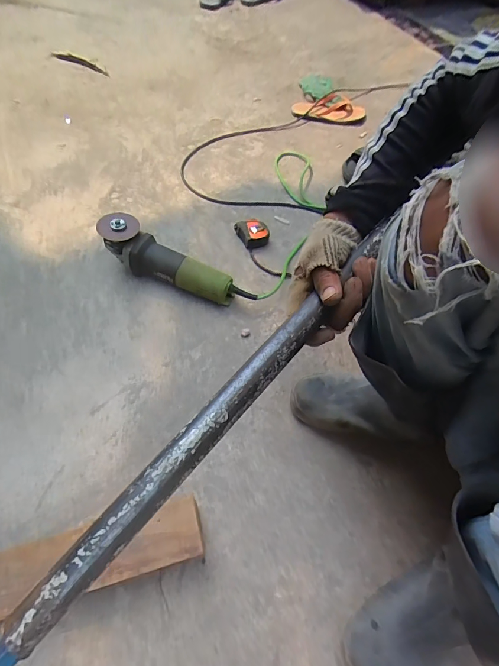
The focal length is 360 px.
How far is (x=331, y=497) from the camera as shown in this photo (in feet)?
1.800

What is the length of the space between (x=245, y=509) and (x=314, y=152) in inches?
37.45

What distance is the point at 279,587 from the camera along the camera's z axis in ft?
1.580

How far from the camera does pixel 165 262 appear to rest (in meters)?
0.709

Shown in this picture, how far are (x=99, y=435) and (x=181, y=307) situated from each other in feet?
0.904

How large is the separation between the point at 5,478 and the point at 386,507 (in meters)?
0.569

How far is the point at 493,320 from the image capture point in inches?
9.22

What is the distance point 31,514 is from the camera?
0.514 metres

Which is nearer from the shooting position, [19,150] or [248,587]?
[248,587]

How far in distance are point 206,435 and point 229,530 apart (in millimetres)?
297

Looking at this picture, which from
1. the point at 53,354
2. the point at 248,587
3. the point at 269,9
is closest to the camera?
the point at 248,587

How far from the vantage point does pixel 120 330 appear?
685 mm

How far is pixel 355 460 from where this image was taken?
585 millimetres

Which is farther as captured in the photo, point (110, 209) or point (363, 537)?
point (110, 209)

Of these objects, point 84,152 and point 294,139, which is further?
point 294,139

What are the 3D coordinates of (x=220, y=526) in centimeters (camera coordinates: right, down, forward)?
(-4.1, 27.7, 52.2)

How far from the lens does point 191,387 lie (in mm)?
621

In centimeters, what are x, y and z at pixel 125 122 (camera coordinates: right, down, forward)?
(-34.5, -58.2, 100.7)

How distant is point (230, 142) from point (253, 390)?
927mm

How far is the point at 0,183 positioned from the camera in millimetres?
879

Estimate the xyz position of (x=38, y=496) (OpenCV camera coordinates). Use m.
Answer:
(-0.306, 0.237, 0.527)

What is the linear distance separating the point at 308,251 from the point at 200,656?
19.51 inches

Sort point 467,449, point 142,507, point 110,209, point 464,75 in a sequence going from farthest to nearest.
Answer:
point 110,209 → point 467,449 → point 464,75 → point 142,507
